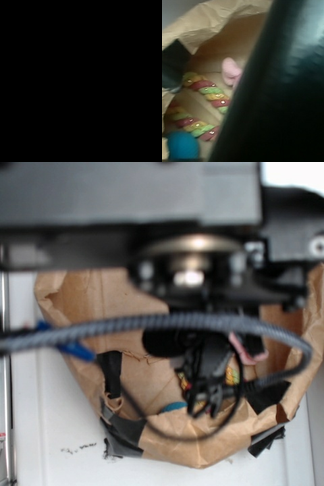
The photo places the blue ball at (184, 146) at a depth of 22.4 cm.
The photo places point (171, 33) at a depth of 17.3 cm.
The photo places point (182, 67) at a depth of 17.2 cm.
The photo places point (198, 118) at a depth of 23.8 cm.
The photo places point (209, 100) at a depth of 23.9 cm.
